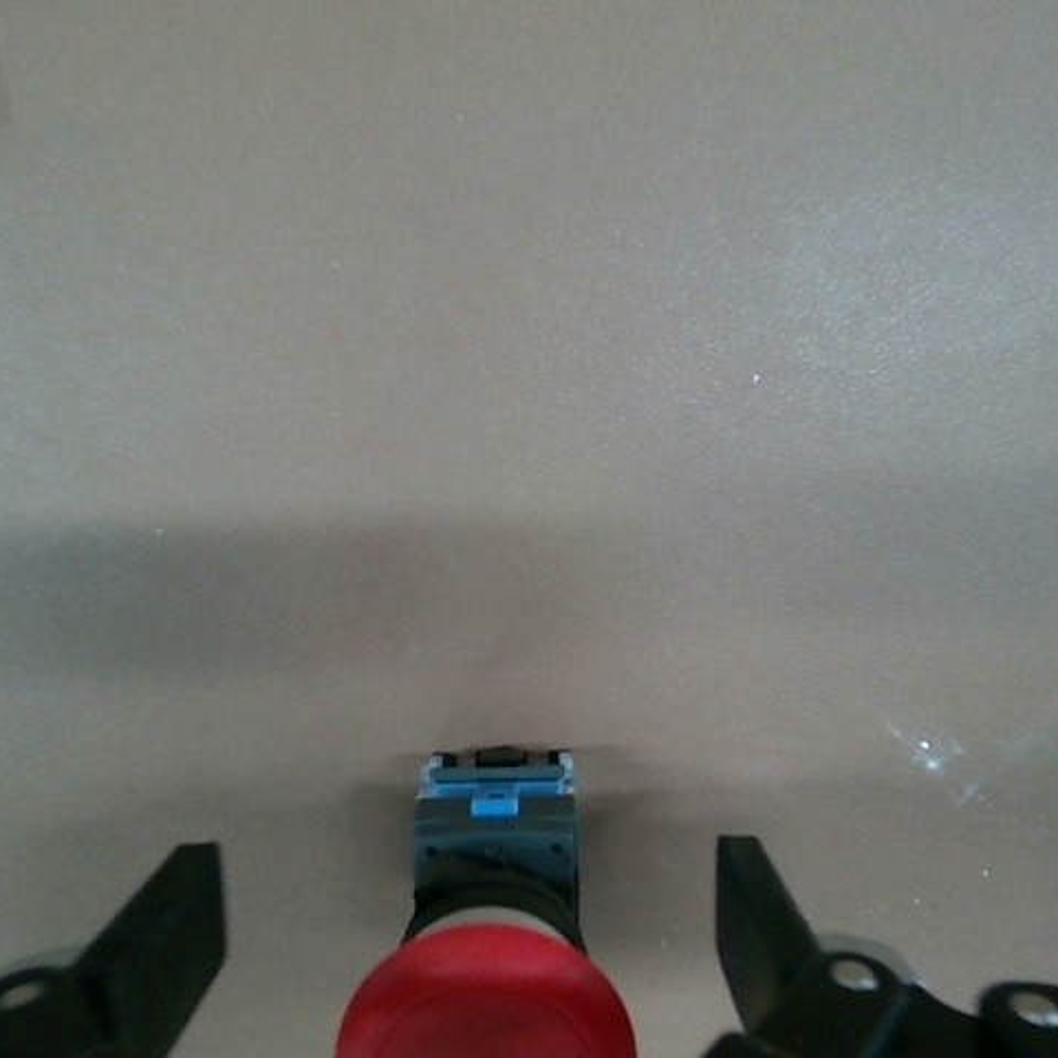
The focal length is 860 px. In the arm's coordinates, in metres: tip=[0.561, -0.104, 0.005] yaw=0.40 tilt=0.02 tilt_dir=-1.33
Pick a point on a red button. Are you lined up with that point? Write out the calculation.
Red button: pixel (486, 979)
Where the gripper would land: (478, 824)
Offset right in the image ≈ 0.006 m
Offset up in the image ≈ 0.013 m (as if seen from straight overhead; perspective puts the point's pixel below the landing spot)
Image right, in the arm's axes = (cos(yaw), sin(yaw)) = (cos(0.40), sin(0.40)) = (0.921, 0.389)
Image up, in the arm's axes = (-sin(yaw), cos(yaw)) = (-0.389, 0.921)
Move = offset right × image right + offset up × image up = 0.006 × (0.921, 0.389) + 0.013 × (-0.389, 0.921) = (0.000, 0.014) m
New position = tip + move = (0.561, -0.104) + (0.000, 0.014) = (0.561, -0.090) m
Length of the move = √(0.000² + 0.014²) = 0.014 m
Lined up (within 0.02 m)? 0.014 < 0.02, so yes
